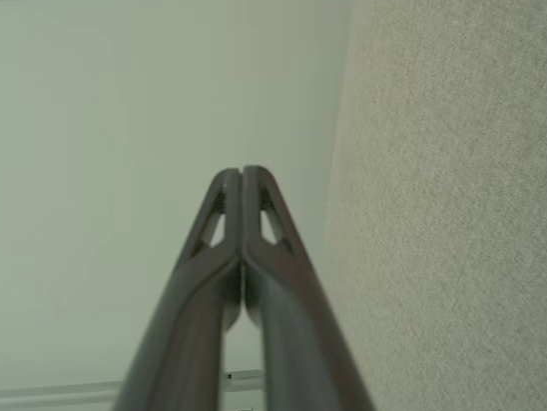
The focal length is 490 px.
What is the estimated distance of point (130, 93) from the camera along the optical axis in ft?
2.520

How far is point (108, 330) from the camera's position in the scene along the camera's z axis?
3.636 feet

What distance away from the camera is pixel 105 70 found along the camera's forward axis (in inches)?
29.06

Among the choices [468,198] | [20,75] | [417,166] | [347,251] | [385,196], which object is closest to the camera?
[468,198]

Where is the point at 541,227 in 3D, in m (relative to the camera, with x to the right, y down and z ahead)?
(0.105, 0.008, 0.207)

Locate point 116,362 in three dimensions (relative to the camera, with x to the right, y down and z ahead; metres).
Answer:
(-0.365, 0.363, 1.178)

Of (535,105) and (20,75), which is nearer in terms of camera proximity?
(535,105)

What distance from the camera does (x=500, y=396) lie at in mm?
250

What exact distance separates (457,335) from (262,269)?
0.759 ft

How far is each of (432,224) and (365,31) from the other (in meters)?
0.173

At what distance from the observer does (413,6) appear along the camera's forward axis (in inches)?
11.30

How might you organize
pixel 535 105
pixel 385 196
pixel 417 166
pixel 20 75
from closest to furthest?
1. pixel 535 105
2. pixel 417 166
3. pixel 385 196
4. pixel 20 75

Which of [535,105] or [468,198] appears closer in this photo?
[535,105]

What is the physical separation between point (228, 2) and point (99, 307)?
0.696 metres

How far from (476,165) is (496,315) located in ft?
0.226

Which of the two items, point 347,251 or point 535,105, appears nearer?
point 535,105

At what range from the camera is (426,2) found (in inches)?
10.68

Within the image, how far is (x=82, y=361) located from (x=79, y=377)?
0.207 feet

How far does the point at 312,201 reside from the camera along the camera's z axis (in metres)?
0.967

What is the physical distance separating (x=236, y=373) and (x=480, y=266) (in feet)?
3.642

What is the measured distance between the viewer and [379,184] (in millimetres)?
368

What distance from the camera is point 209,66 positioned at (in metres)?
0.762

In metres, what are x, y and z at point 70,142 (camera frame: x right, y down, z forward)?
(-0.341, -0.105, 0.804)
